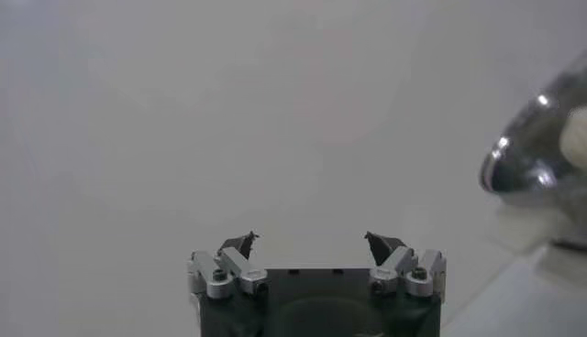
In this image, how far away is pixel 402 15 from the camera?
57.0 centimetres

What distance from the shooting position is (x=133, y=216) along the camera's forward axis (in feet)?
2.354

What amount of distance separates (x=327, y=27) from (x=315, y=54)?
5.8cm

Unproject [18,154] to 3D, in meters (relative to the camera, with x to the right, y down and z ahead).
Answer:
(-0.724, -0.040, 0.782)

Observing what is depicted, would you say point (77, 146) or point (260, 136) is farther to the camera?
point (77, 146)

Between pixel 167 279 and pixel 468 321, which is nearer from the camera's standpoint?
pixel 468 321

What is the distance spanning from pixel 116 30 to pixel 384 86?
62.1cm

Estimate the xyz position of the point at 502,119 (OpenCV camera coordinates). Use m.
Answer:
(0.377, -0.092, 0.544)

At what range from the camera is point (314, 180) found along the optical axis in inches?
24.27

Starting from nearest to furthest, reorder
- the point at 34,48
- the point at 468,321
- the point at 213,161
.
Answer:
1. the point at 468,321
2. the point at 213,161
3. the point at 34,48

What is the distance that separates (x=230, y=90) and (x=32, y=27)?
1.776ft

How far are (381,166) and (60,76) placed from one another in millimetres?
793

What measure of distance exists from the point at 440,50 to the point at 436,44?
0.049 feet

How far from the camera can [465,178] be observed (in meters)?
0.559

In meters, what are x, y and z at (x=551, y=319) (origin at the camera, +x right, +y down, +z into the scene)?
(0.356, 0.207, 0.415)

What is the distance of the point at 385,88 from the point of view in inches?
22.82

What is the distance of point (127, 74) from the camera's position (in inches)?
27.74

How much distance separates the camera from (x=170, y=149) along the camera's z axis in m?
0.688

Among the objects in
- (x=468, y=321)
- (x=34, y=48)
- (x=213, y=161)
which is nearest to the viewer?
(x=468, y=321)

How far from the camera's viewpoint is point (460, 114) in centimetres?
55.6

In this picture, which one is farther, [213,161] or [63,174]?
[63,174]

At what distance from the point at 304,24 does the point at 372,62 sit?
0.159 meters

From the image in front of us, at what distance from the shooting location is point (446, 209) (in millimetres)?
569
